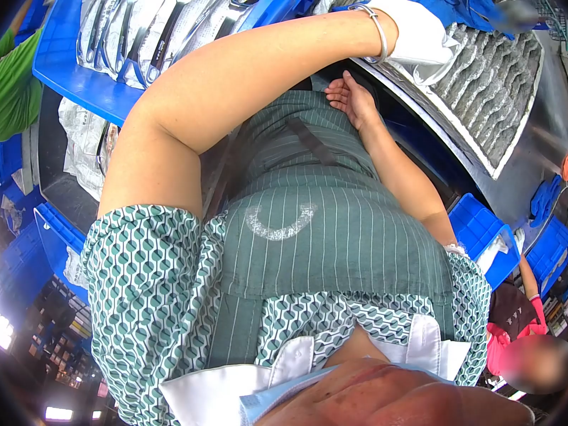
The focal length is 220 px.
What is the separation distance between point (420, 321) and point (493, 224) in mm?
518

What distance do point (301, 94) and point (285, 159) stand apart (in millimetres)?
201

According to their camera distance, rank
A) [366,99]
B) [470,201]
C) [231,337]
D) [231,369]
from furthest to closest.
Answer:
1. [470,201]
2. [366,99]
3. [231,337]
4. [231,369]

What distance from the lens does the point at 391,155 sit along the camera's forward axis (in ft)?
1.081

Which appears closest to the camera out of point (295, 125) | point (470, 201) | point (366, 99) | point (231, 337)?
point (231, 337)

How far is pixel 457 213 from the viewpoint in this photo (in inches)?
20.97

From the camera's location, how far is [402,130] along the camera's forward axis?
2.917 ft

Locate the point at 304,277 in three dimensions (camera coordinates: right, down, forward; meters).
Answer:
(0.014, 0.046, 0.153)

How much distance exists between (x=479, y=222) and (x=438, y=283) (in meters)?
0.489

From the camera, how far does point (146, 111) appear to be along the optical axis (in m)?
0.132

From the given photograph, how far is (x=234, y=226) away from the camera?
0.601ft

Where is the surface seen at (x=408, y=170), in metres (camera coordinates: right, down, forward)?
(0.207, -0.069, 0.316)

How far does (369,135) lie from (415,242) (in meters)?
0.242

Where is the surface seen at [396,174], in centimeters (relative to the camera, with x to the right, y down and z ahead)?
(18.9, -6.3, 32.8)

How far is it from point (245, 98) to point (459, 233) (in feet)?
2.135

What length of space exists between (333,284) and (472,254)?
0.536 meters

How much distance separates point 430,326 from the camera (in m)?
0.127

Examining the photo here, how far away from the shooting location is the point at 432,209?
0.970ft

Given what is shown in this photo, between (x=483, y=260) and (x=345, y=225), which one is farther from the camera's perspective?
(x=483, y=260)

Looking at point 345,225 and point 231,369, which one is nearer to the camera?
point 231,369

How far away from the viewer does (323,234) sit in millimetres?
173

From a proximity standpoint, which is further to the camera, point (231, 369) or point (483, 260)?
point (483, 260)

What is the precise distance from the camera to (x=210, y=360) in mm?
112
